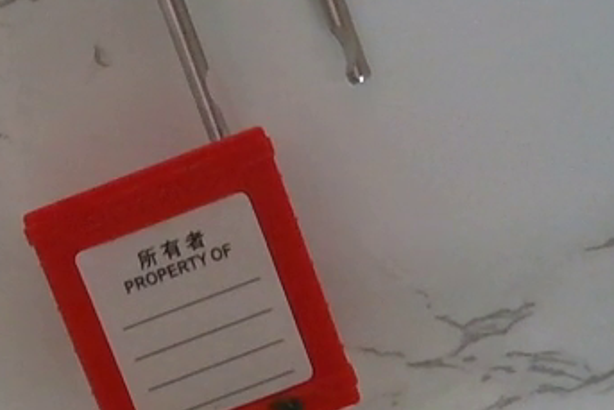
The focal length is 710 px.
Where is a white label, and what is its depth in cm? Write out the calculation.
Location: (187, 294)
Opposite edges: (160, 222), (230, 408)
Size in the image = √((230 − 160)² + (408 − 222)²) = 199 px
Real size ≈ 3.0 cm
Depth = focal length × real size / size in the image = 710 × 3.0 / 199 = 10.7 cm
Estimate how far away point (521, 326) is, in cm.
12.9
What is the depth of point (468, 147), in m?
0.125
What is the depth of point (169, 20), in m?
0.119
